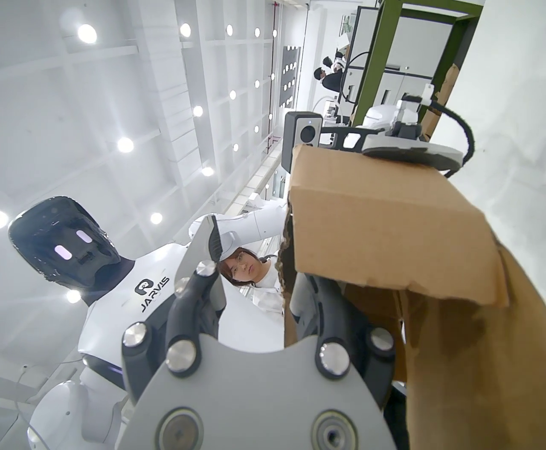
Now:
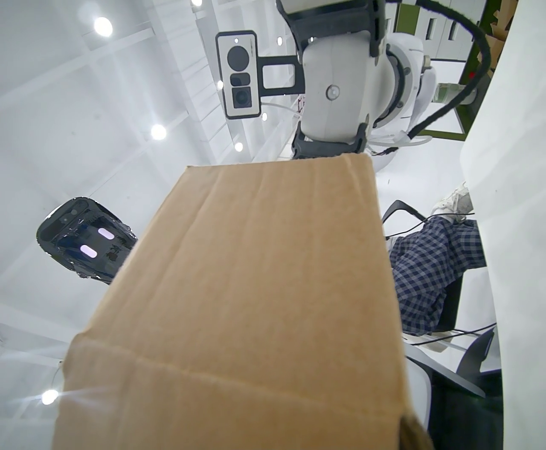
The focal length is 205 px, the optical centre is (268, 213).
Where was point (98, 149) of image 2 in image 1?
[54, 152]
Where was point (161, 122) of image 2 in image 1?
[128, 136]
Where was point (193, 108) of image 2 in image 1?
[166, 127]
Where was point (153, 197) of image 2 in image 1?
[106, 210]
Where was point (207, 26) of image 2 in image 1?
[191, 56]
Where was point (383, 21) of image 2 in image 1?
[366, 113]
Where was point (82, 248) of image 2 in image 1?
[57, 248]
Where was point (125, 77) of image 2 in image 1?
[99, 86]
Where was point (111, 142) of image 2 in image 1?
[70, 148]
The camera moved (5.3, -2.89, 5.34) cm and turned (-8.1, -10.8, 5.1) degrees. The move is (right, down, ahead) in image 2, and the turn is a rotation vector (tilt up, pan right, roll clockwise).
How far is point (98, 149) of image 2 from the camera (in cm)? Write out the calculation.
Match in image 1: (54, 152)
Lens distortion: too large to triangulate
Estimated depth ≈ 302.3 cm
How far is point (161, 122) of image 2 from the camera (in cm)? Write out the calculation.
Match in image 1: (128, 136)
Lens distortion: small
With the camera's turn undone = (128, 136) rotated by (8.1, 10.8, -5.1) degrees = (166, 122)
Shift in x = 166 - 161 = 5 px, too small to triangulate
Estimated depth ≈ 363.5 cm
